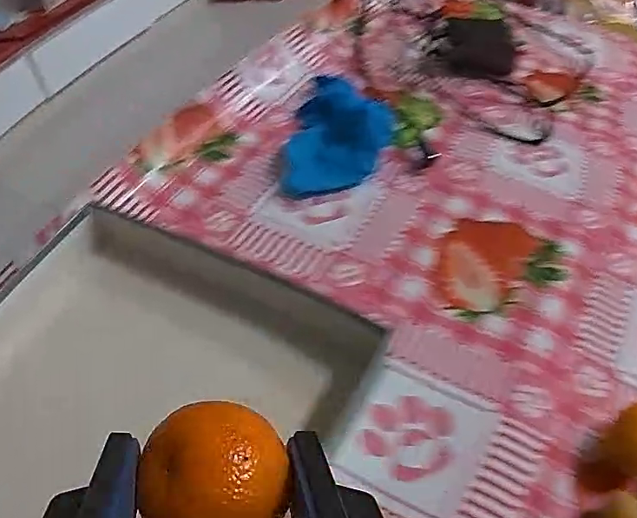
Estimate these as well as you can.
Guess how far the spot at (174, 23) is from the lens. Approximately 193.9 centimetres
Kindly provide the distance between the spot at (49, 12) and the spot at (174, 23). Approximately 54.8 centimetres
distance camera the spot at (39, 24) Approximately 145.0 centimetres
